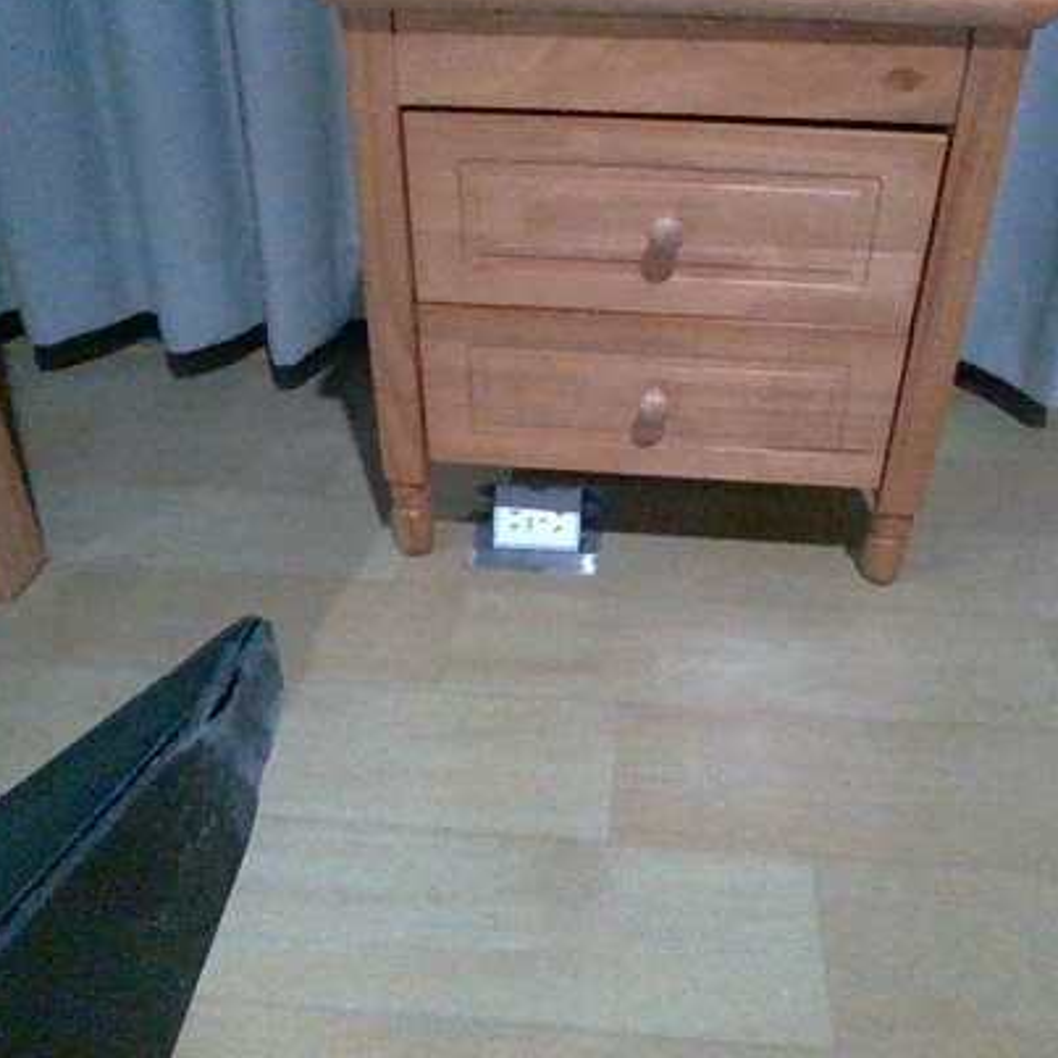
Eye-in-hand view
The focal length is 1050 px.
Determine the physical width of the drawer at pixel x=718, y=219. 0.135 m.
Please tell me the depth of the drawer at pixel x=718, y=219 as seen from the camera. 0.727 m.
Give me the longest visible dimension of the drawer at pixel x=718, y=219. 0.359 m.
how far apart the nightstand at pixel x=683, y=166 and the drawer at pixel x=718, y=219 0.044 m.
